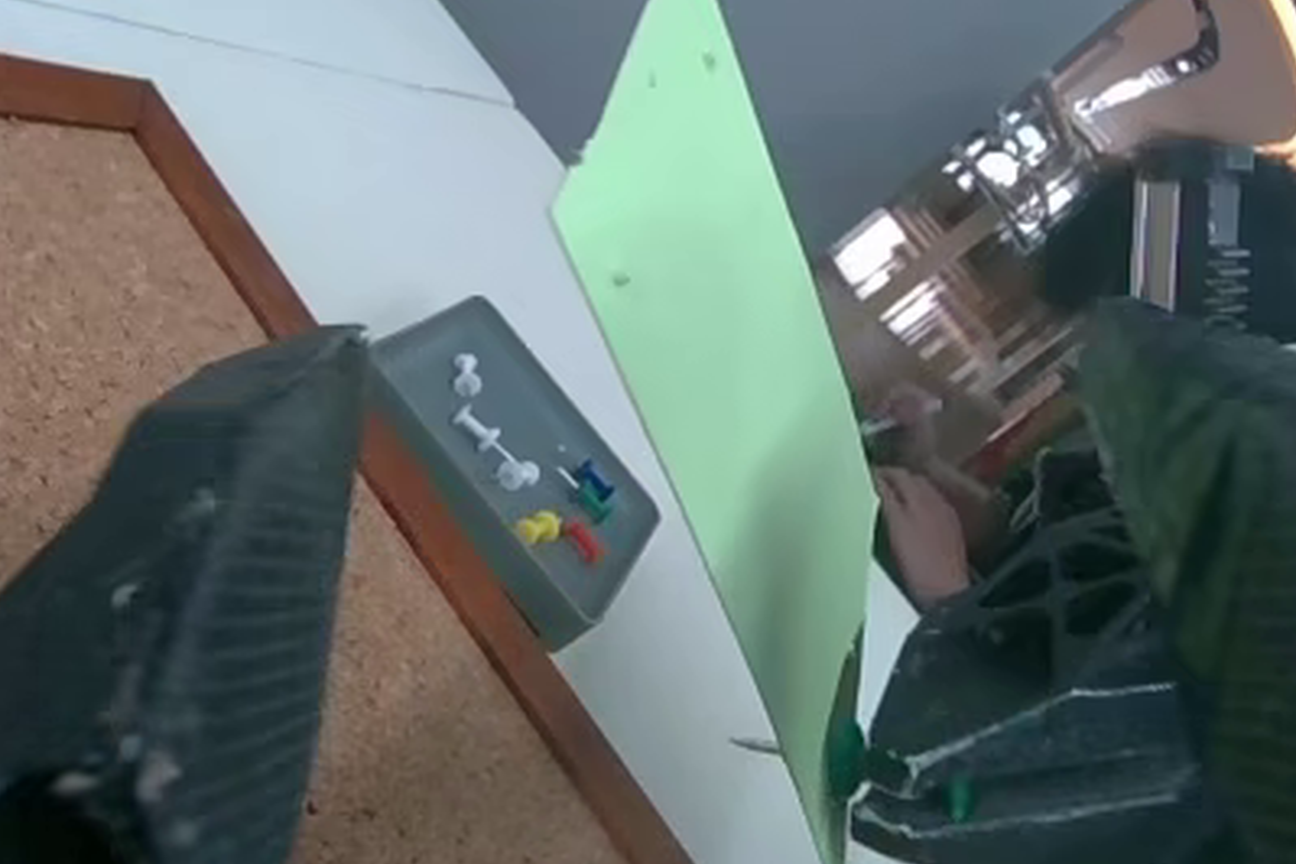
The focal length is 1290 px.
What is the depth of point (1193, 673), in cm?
8.7
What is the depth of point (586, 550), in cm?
35.3
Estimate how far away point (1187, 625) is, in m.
0.09
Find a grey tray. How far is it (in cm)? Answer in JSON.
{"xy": [560, 592], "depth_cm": 32.4}
